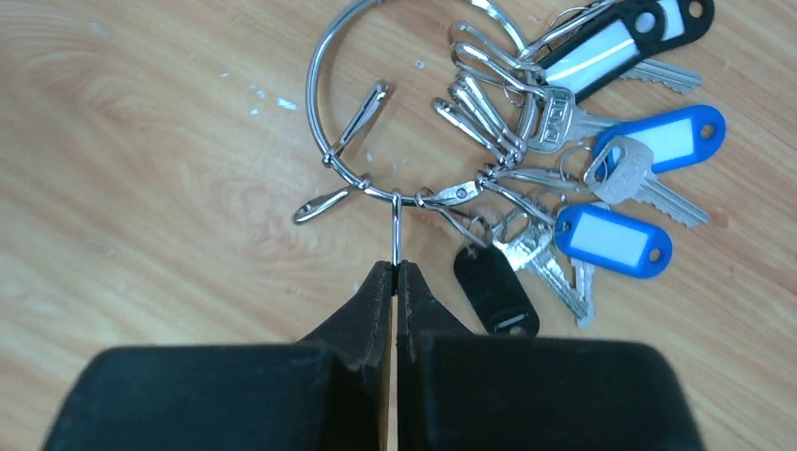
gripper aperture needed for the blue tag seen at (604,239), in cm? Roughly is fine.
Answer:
2 cm
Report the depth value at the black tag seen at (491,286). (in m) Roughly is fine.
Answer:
0.16 m
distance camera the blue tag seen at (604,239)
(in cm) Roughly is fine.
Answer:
16 cm
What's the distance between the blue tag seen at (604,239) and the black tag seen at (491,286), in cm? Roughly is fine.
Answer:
5 cm
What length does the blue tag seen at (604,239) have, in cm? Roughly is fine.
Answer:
5 cm
